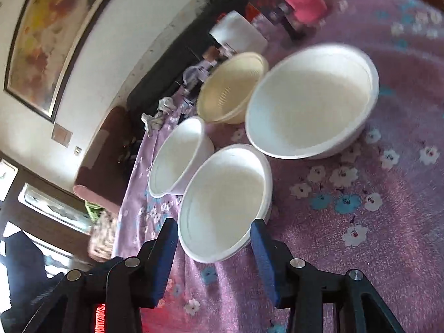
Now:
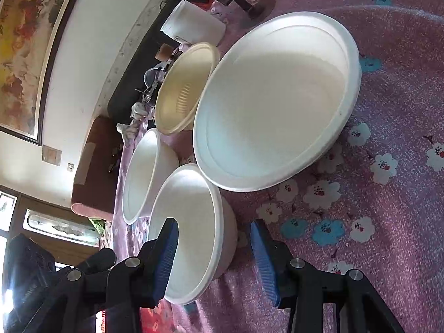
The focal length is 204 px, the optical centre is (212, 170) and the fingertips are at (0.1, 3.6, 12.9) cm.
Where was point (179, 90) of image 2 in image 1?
[222, 89]
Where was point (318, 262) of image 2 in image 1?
[340, 226]
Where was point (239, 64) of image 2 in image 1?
[287, 74]
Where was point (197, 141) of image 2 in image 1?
[250, 125]
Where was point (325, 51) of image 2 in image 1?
[356, 76]
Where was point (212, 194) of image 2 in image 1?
[262, 164]
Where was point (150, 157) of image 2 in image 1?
[189, 140]
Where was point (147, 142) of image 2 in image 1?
[187, 127]
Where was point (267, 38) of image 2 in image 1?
[312, 59]
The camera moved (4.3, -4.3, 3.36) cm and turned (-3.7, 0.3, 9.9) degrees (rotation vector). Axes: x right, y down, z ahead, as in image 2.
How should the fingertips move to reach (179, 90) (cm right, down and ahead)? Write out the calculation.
In image 1: (222, 89)
Lens distortion: small
With the camera's turn undone = (222, 89) rotated by (3.7, -0.3, -9.9) degrees = (206, 73)
Parallax in x = 206 - 179 = 27 px
Pixels from centre = 206 - 212 = -6 px
Depth = (focal length × move right - pixels from centre × move ahead) / parallax = (204 × 4.3 - (-6) × 3.36) / 27 = (877.2 - (-20.16)) / 27 = 897.36 / 27 = 33.2 cm
Right of the camera ≈ -5.8 cm
Down from the camera ≈ -13.9 cm
From the fingertips = (right, down, depth) - fingertips = (-5.8, -13.9, 33.2) - (0.1, 3.6, 12.9) = (-5.9, -17.5, 20.3) cm
Between the fingers? no
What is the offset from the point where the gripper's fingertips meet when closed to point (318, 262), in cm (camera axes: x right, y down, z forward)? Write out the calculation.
In image 1: (340, 226)
Lens distortion: too large to triangulate
Depth by eye ≈ 11.4 cm
Right of the camera ≈ 7.2 cm
Down from the camera ≈ 6.2 cm
From the fingertips = (right, down, depth) - fingertips = (7.2, 6.2, 11.4) - (0.1, 3.6, 12.9) = (7.1, 2.6, -1.5) cm
Between the fingers? no
